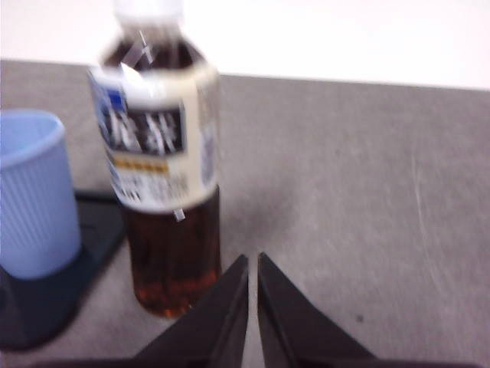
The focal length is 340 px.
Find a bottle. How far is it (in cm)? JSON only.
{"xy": [155, 86], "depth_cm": 14.9}
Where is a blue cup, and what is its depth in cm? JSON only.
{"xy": [40, 230], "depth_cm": 23.8}
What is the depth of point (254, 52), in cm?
65.4
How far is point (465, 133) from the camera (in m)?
0.50
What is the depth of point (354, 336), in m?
0.24
